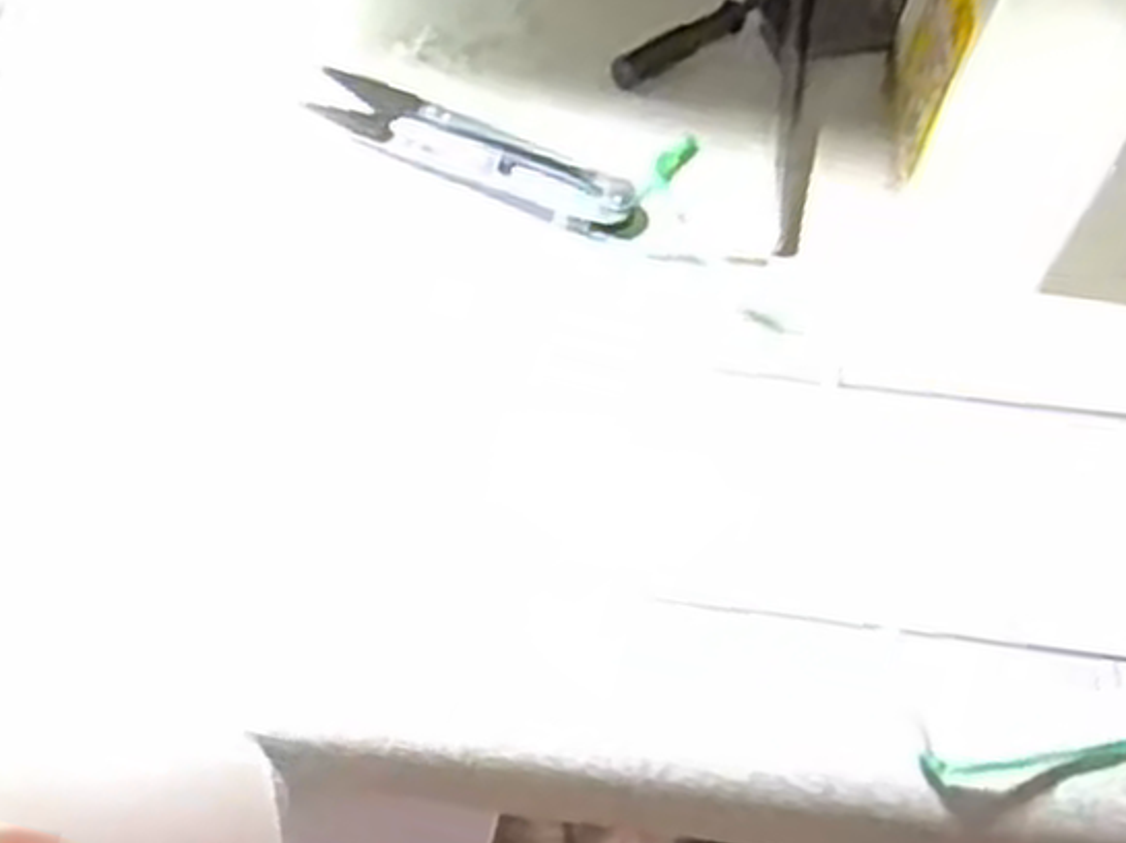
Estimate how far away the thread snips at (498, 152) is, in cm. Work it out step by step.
Edges: (309, 102), (637, 235)
True size ≈ 9.5 cm
Size in pixels = √((637 − 309)² + (235 − 102)²) = 354 px
Focal length ≈ 1580 px
Depth = focal length × true size / size in pixels = 1580 × 9.5 / 354 = 42.4 cm
